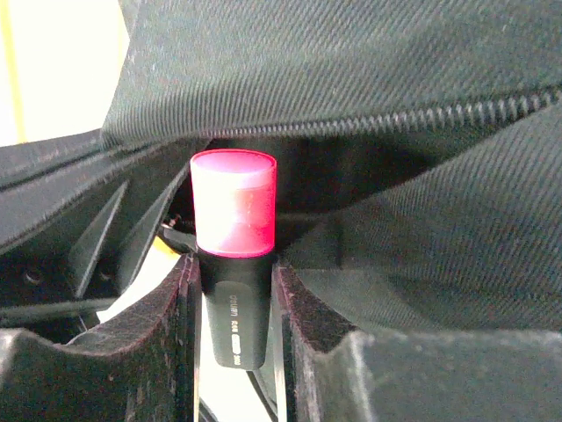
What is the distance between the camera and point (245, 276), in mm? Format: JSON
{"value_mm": 122}
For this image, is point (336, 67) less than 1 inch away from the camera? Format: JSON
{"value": false}
